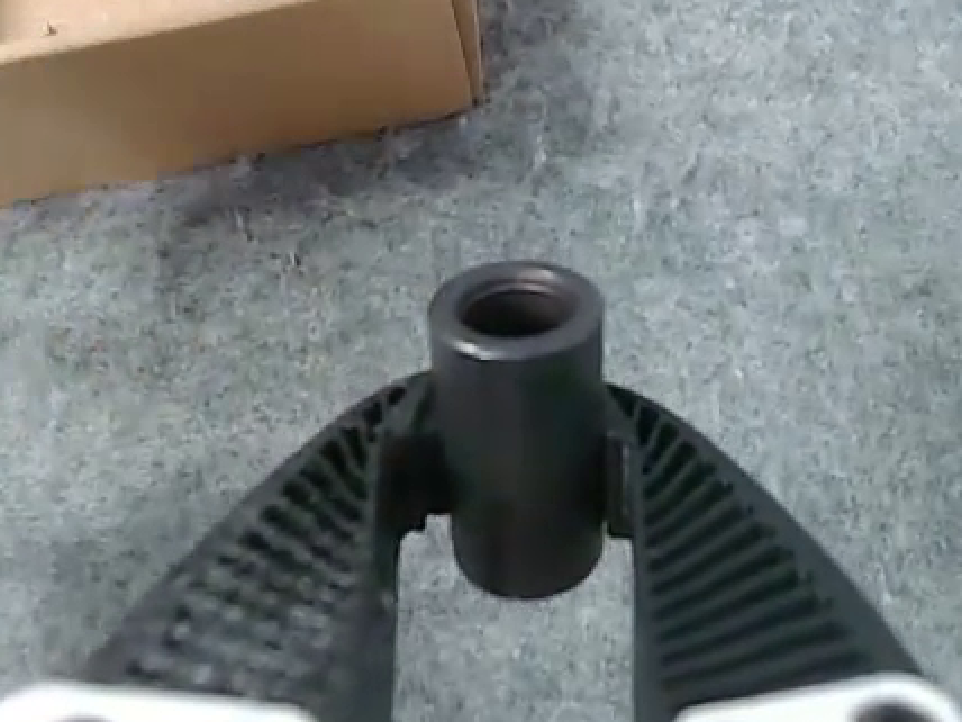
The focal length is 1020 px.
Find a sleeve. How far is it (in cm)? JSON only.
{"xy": [518, 432], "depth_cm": 11.4}
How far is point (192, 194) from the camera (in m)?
0.310
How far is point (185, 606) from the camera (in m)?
0.089
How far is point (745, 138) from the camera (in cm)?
30.2
